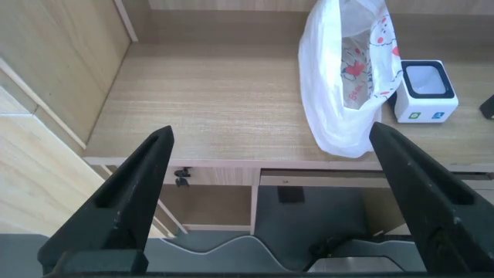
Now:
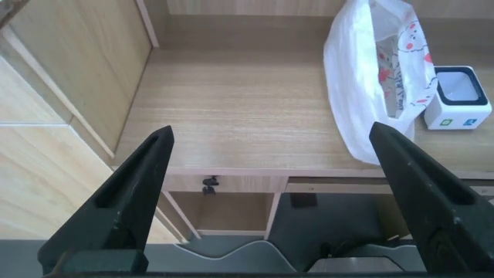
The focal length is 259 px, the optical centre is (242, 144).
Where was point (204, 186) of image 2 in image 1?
[176, 178]
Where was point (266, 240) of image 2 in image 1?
[252, 235]
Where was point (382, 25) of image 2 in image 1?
[356, 19]
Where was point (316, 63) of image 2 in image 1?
[292, 57]
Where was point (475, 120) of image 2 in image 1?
[442, 113]
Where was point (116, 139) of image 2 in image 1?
[89, 131]
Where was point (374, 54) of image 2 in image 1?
[339, 47]
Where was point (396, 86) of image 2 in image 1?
[368, 80]
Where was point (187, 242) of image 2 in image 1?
[173, 236]
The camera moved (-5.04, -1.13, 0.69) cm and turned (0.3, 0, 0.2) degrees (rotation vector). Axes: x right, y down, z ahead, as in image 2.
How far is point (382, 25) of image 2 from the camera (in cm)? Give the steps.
In image 1: (356, 19)
Lens distortion: small
With the camera's turn undone = (356, 19) rotated by (-0.3, 0, -0.2) degrees = (355, 20)
Parallax in x = 355 − 382 = -27 px
Pixels from centre = 355 − 242 = 113 px
Depth = (focal length × move right − pixels from centre × move ahead) / parallax = (259 × (-5.04) − 113 × 0.69) / (-27) = (-1305.36 − 77.97) / (-27) = -1383.33 / (-27) = 51.2 cm
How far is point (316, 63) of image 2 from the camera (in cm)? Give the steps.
In image 1: (292, 57)
Lens distortion: small
With the camera's turn undone = (292, 57) rotated by (-0.3, 0, -0.2) degrees = (292, 58)
Parallax in x = 292 − 316 = -24 px
Pixels from centre = 292 − 242 = 50 px
Depth = (focal length × move right − pixels from centre × move ahead) / parallax = (259 × (-5.04) − 50 × 0.69) / (-24) = (-1305.36 − 34.5) / (-24) = -1339.86 / (-24) = 55.8 cm
